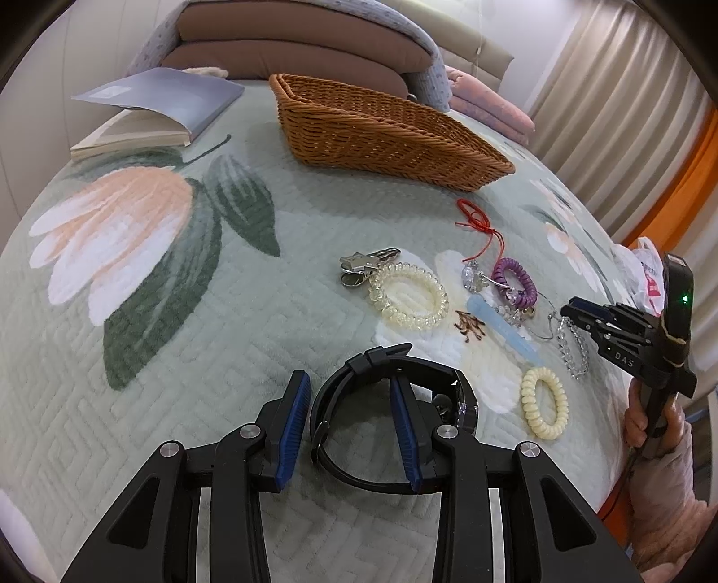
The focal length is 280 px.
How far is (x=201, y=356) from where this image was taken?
11.3 cm

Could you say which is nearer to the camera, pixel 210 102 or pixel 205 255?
pixel 205 255

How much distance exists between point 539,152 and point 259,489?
96.19 inches

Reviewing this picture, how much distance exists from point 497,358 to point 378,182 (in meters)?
0.192

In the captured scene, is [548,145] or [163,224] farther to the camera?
[548,145]

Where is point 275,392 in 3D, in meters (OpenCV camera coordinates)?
(-0.034, 0.038, 0.115)

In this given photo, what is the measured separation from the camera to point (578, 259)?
1.188 feet

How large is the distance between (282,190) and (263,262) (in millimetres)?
78

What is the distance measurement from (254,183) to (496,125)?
4.921ft

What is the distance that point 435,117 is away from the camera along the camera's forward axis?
34.8cm

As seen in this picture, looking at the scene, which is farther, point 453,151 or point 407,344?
point 453,151

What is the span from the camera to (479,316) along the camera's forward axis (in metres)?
0.173

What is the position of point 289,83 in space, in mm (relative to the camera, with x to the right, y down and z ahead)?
(-78, -277, 253)

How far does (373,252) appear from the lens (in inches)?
7.35

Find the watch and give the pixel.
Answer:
(386, 404)

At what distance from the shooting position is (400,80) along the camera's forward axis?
526 millimetres

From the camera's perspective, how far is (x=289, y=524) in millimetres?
84

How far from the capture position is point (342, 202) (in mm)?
210
